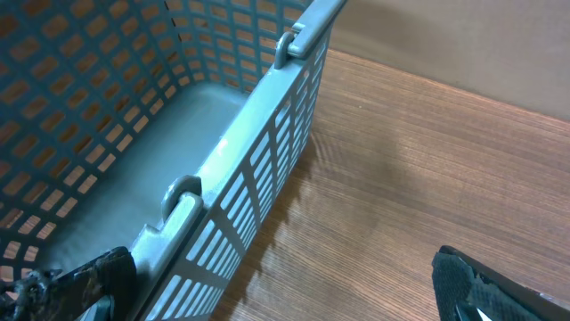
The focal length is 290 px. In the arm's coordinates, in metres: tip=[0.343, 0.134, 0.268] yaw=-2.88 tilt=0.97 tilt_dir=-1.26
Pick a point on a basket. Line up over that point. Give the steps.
Basket: pixel (155, 94)
Where the gripper would land: (299, 306)
Error right in the picture ≈ -0.217 m
Error up in the picture ≈ 0.285 m
Picture right, in the arm's axes = (cos(yaw), sin(yaw)) = (cos(-2.88), sin(-2.88)) = (-0.966, -0.259)
Picture up, in the arm's axes = (-sin(yaw), cos(yaw)) = (0.259, -0.966)
Move = error right * picture right + error up * picture up = -0.217 * (-0.966, -0.259) + 0.285 * (0.259, -0.966) = (0.283, -0.219) m
Target = tip + move = (0.343, 0.134) + (0.283, -0.219) = (0.626, -0.085) m
Distance to move = sqrt(0.283^2 + (-0.219)^2) = 0.358 m
Already lined up (within 0.02 m)? 0.358 >= 0.02, so no
